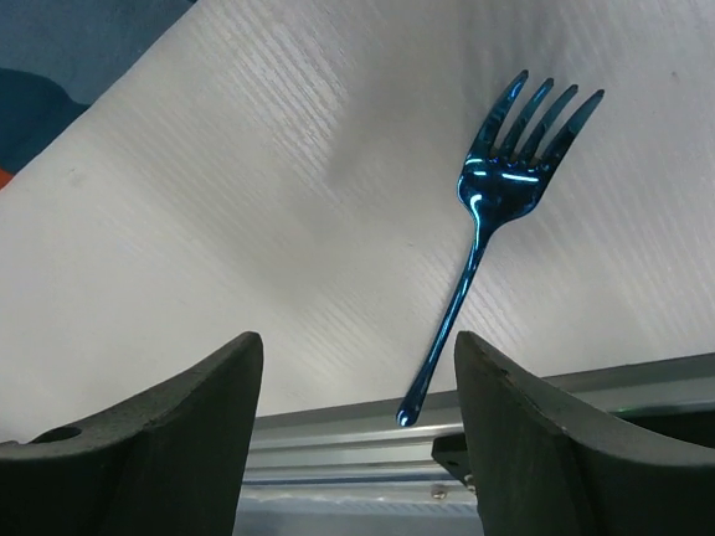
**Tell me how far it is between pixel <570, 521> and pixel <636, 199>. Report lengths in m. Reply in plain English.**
About 0.097 metres, straight-line.

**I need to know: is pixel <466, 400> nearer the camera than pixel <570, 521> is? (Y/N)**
N

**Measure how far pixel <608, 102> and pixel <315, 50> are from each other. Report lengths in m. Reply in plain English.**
About 0.072 metres.

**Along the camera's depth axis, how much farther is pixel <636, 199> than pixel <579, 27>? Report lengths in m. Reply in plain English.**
Pixel <636, 199> is farther by 0.028 metres.

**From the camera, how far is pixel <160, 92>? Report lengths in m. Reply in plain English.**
Pixel <160, 92> sits about 0.143 metres away.

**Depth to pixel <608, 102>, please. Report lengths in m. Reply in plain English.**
0.114 metres from the camera.

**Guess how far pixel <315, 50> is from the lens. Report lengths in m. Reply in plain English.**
It's roughly 0.122 metres from the lens.

